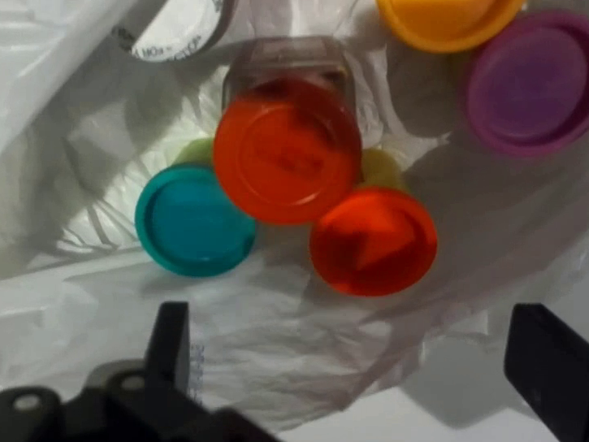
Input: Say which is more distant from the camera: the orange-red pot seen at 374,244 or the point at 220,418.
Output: The orange-red pot seen at 374,244.
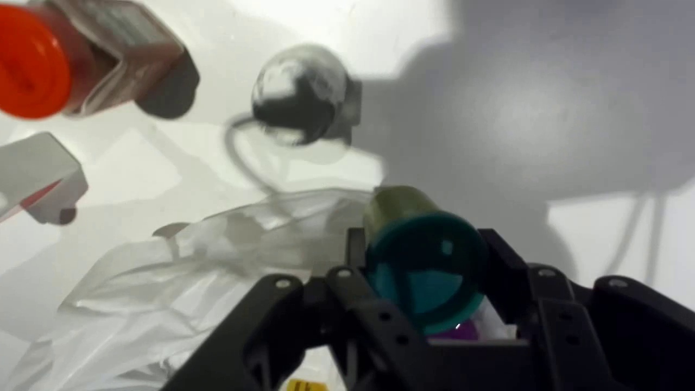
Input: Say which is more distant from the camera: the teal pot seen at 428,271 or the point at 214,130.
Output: The point at 214,130.
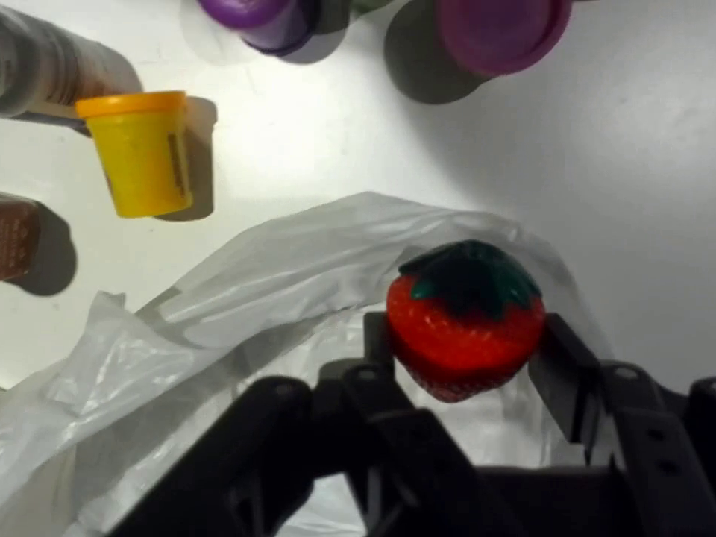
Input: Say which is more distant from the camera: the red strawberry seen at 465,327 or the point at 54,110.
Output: The point at 54,110.
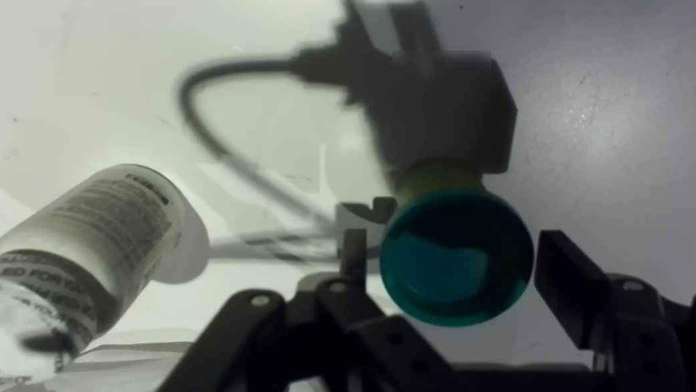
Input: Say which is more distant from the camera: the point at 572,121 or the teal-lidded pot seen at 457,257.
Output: The point at 572,121.
